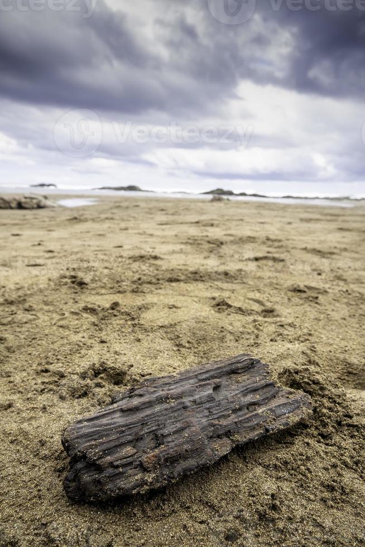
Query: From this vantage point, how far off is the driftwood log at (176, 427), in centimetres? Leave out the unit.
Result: 56.2
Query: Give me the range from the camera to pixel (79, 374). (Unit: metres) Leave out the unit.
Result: 0.772
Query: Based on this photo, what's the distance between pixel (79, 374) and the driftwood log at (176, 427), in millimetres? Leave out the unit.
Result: 287
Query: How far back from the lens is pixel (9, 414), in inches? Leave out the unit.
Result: 26.3
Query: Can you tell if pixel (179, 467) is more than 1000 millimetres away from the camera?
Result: no
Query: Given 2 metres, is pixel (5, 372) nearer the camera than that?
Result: yes
